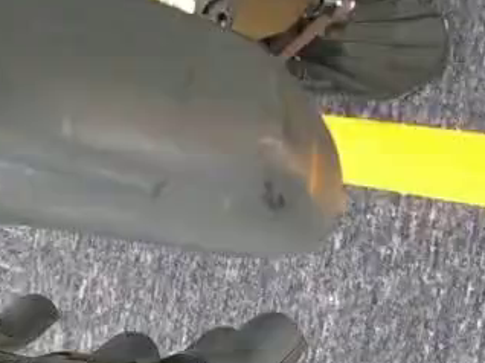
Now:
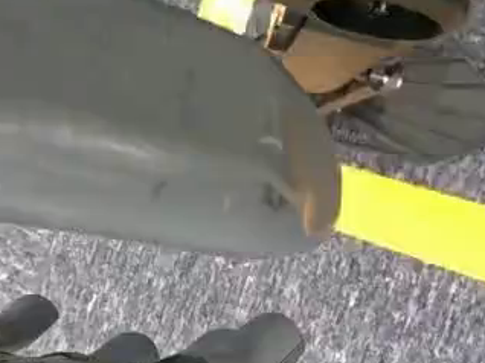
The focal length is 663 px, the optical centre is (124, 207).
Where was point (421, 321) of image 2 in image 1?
[407, 251]
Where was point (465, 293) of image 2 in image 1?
[445, 217]
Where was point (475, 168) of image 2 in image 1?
[436, 95]
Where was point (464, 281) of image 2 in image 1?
[442, 206]
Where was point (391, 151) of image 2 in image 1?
[354, 92]
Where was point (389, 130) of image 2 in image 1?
[350, 71]
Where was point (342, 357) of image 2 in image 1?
[335, 300]
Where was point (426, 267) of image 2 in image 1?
[404, 198]
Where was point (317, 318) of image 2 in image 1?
[306, 265]
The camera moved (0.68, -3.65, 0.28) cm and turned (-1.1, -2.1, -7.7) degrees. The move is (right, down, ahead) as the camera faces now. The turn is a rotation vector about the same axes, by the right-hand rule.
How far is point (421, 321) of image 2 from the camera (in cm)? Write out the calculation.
In image 1: (407, 251)
Lens distortion: small
With the camera's turn undone = (407, 251) rotated by (1.1, 2.1, 7.7) degrees = (428, 279)
Parallax in y = 279 − 321 = -42 px
Pixels from centre = 279 − 207 = 72 px
Depth = (focal length × move down − pixels from centre × move ahead) ÷ parallax = (663 × (-3.65) − 72 × 0.28) ÷ (-42) = (-2419.95 − 20.16) ÷ (-42) = -2440.11 ÷ (-42) = 58.1 cm
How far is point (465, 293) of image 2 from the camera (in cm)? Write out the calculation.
In image 1: (445, 217)
Lens distortion: small
With the camera's turn undone = (445, 217) rotated by (1.1, 2.1, 7.7) degrees = (472, 250)
Parallax in y = 250 − 293 = -43 px
Pixels from centre = 250 − 207 = 43 px
Depth = (focal length × move down − pixels from centre × move ahead) ÷ parallax = (663 × (-3.65) − 43 × 0.28) ÷ (-43) = (-2419.95 − 12.04) ÷ (-43) = -2431.99 ÷ (-43) = 56.6 cm
